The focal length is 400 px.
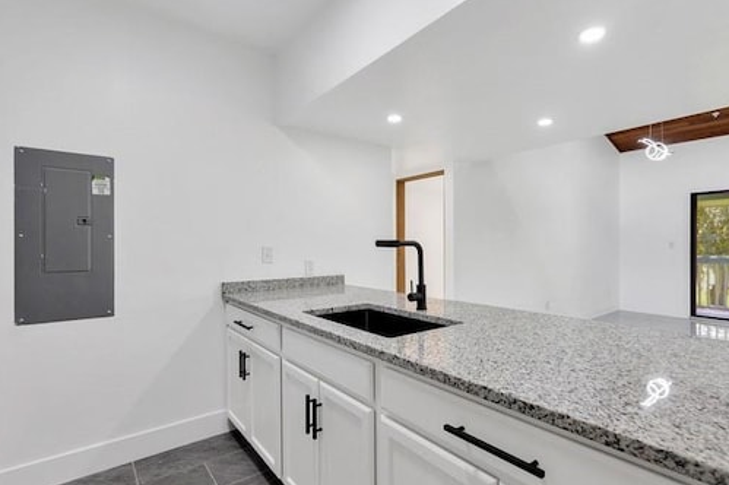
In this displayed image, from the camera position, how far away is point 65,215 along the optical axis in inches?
88.7

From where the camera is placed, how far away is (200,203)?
2647 mm

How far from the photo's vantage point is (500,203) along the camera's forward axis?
478cm

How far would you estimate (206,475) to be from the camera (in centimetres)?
221

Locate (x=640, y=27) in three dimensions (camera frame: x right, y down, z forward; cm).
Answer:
(115, -89, 157)

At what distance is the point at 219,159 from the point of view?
272cm

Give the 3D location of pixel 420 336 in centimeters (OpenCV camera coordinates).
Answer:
(20, 33, 139)

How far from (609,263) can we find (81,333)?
7.20 m

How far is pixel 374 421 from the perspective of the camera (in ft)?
4.22

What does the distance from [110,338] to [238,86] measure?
1.73 metres

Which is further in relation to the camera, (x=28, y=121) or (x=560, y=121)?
(x=560, y=121)

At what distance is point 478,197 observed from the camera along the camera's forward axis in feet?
14.9

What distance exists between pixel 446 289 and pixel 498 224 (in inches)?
45.0

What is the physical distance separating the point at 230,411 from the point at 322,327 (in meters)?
1.50

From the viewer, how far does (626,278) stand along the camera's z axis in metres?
6.75

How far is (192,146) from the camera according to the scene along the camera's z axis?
2.64m

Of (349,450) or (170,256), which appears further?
(170,256)

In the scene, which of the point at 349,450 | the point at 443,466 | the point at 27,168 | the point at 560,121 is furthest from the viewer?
the point at 560,121

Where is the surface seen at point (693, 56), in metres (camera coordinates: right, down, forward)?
(1.58, -0.90, 1.80)

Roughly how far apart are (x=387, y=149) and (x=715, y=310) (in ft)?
19.8

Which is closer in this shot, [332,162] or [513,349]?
[513,349]

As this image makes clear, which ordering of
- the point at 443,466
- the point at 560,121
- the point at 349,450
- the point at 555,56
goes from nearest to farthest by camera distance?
1. the point at 443,466
2. the point at 349,450
3. the point at 555,56
4. the point at 560,121

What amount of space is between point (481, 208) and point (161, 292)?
11.0 feet
